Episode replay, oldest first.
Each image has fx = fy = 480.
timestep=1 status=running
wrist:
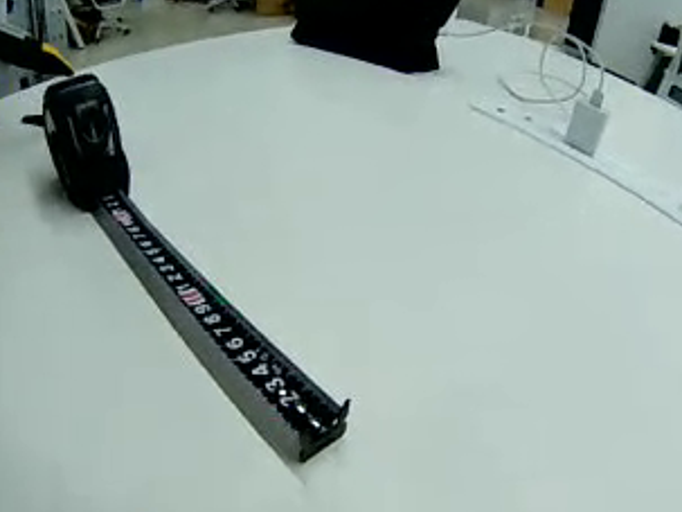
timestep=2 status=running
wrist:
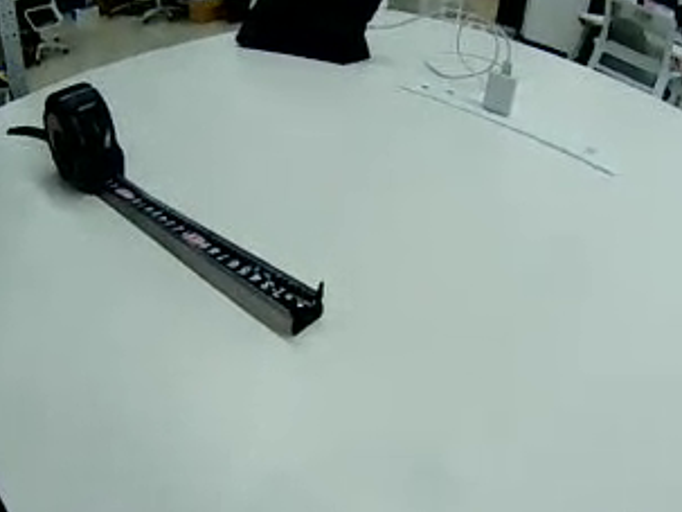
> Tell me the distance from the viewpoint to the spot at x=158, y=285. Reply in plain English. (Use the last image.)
It's 28.5 centimeters away.
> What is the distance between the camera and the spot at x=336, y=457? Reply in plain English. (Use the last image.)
20.4 centimeters from the camera.
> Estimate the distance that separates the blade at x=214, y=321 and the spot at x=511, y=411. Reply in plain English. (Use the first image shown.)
Around 14.7 centimeters, point to point.
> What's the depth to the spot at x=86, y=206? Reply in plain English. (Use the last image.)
The spot at x=86, y=206 sits about 35.2 centimeters away.
